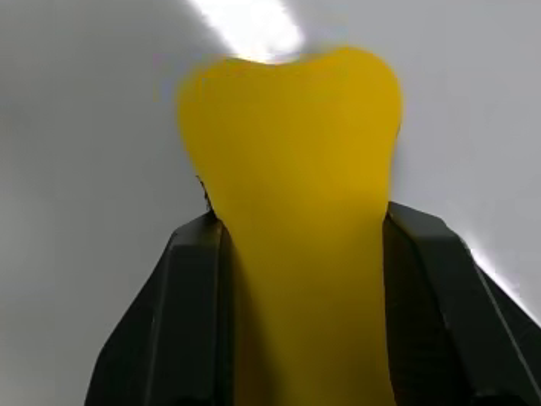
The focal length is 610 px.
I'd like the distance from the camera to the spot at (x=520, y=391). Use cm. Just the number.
6.3
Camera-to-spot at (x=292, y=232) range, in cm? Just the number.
9.3
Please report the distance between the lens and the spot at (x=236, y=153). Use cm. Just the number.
9.3
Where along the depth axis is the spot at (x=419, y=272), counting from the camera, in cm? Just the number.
7.6
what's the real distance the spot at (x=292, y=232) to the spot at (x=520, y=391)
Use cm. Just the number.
4.0
